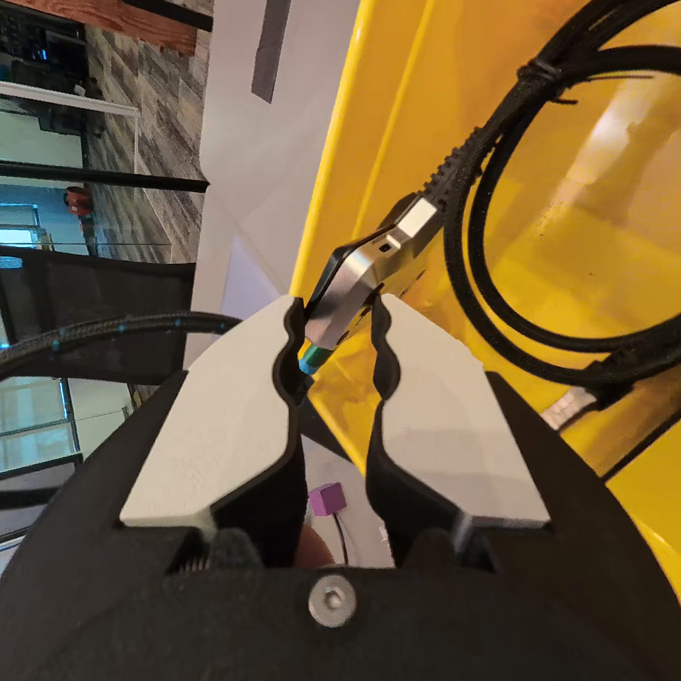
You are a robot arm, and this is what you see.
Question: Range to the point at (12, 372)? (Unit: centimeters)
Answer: 11.1 centimeters.

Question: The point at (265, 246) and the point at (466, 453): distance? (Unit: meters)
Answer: 0.399 meters.

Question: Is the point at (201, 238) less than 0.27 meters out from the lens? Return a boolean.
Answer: False

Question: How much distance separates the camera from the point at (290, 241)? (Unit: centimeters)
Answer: 38.9 centimeters.

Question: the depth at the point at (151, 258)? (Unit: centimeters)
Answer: 369.3 centimeters.

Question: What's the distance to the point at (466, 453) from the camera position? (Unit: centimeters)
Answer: 7.4 centimeters.

